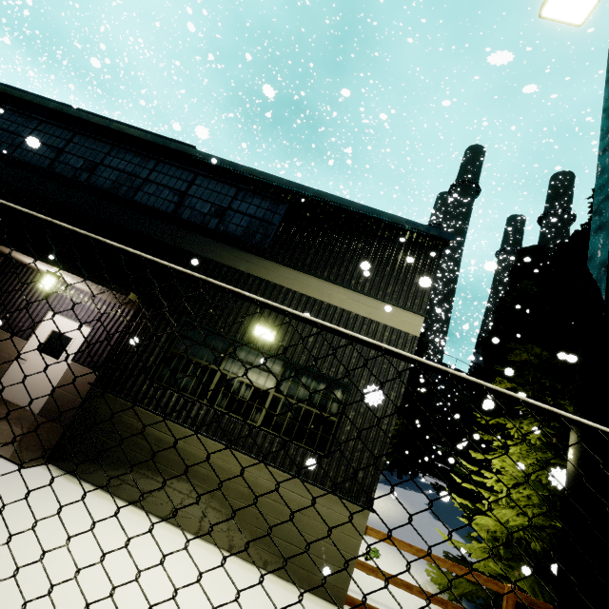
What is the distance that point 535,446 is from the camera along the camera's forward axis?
7328 millimetres

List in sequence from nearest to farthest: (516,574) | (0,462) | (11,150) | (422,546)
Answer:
(0,462) → (516,574) → (11,150) → (422,546)

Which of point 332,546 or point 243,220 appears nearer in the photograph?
point 332,546

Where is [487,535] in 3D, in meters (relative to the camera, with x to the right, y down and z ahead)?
(3.98, 5.01, 6.61)

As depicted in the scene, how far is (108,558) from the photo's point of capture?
4.05 m

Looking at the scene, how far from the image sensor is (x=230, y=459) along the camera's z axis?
19.1 ft

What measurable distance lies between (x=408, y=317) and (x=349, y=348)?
153cm

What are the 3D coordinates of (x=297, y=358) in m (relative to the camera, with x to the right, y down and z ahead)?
(-0.15, 1.14, 6.46)

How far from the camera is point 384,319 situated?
22.2 ft

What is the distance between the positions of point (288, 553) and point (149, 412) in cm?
365

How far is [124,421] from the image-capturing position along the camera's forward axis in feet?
19.8

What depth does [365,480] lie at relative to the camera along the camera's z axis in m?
5.72

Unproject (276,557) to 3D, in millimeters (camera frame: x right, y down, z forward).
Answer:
(-490, 4411, 5316)

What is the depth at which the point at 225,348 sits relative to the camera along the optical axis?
6668 millimetres

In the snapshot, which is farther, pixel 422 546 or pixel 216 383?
pixel 422 546

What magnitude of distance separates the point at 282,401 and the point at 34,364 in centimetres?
729

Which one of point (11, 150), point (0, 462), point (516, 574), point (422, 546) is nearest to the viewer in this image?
point (0, 462)

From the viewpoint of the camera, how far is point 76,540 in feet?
13.6

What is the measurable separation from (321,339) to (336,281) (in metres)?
1.42

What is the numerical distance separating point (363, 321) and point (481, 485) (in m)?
6.01

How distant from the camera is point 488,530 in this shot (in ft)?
22.3

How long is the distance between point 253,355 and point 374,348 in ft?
18.2

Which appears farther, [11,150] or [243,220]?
[11,150]
